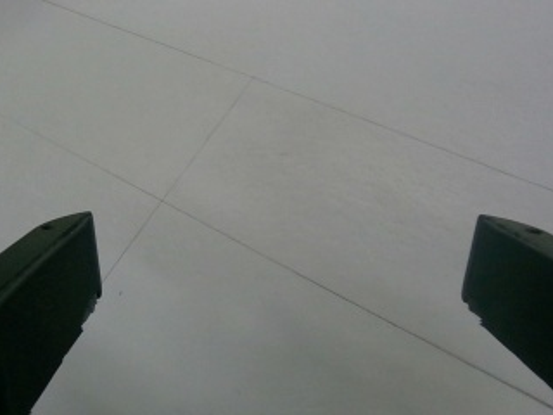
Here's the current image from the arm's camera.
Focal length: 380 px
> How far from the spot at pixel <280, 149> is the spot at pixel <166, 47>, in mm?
109
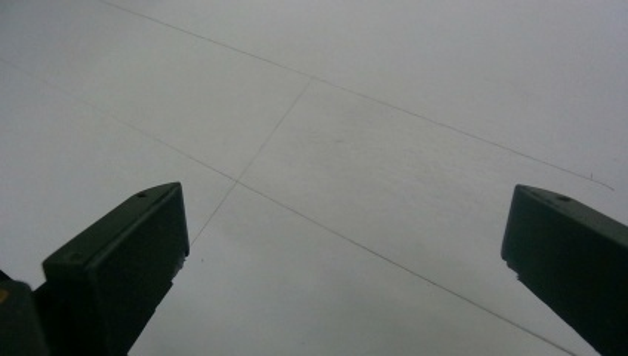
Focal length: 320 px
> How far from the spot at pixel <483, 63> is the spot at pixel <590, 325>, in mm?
202
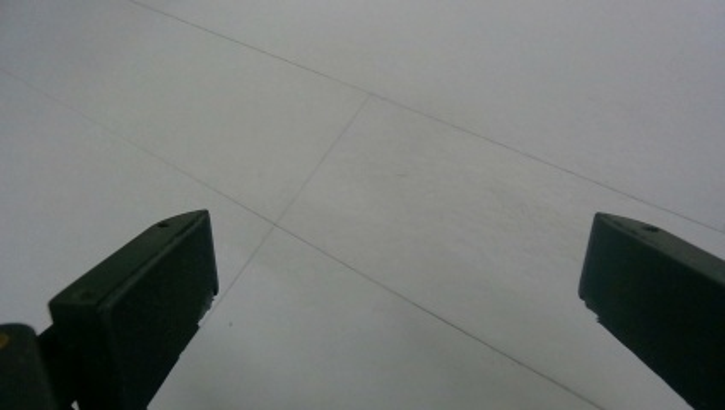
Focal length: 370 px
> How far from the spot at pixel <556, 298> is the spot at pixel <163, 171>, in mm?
206
